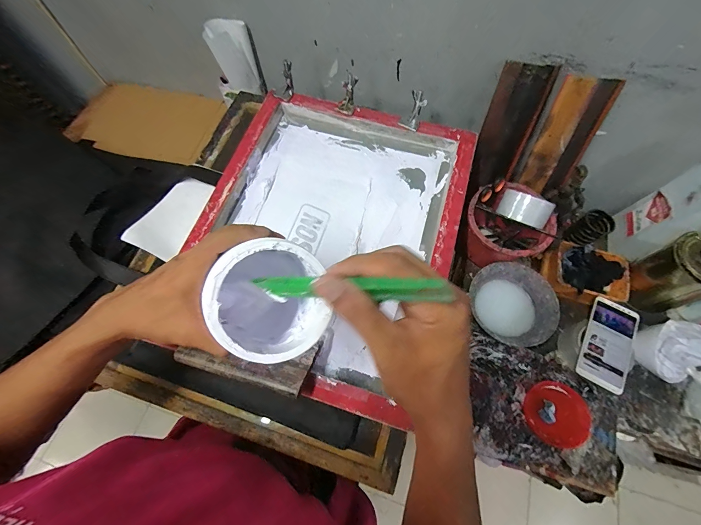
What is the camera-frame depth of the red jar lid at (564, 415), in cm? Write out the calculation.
Opposite edges: (523, 415), (591, 415)
Physical size across the view: about 11.8 cm
Size in pixels = 591 - 523 = 68 px
Focal length: about 310 px
Depth = focal length * physical size / size in pixels = 310 * 11.8 / 68 = 53.8 cm
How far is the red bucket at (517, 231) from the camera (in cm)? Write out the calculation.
Opposite edges: (466, 224), (557, 225)
Physical size across the view: about 17.9 cm
Size in pixels = sqrt((557 - 466)^2 + (225 - 224)^2) = 91 px
Depth = focal length * physical size / size in pixels = 310 * 17.9 / 91 = 61.0 cm
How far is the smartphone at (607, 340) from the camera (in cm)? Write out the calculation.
Opposite edges: (621, 305), (595, 384)
Physical size across the view: about 14.6 cm
Size in pixels = sqrt((621 - 595)^2 + (384 - 305)^2) = 83 px
Depth = focal length * physical size / size in pixels = 310 * 14.6 / 83 = 54.5 cm
